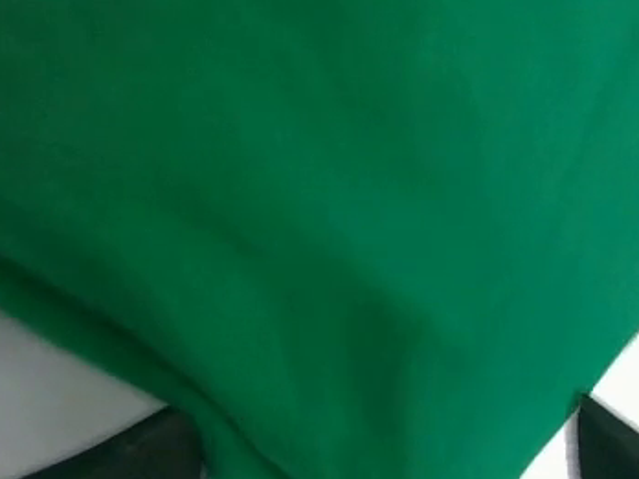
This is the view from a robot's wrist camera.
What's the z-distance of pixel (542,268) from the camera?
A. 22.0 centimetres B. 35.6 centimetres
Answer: A
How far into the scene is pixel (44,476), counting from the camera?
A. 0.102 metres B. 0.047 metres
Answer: A
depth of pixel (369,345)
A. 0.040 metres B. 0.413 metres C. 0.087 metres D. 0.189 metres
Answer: D
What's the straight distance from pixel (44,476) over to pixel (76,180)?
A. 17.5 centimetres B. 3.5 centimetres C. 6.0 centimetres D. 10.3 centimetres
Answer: C
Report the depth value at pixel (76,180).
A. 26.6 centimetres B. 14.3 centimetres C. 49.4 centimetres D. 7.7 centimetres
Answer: B
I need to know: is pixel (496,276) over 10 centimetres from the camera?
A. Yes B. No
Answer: A
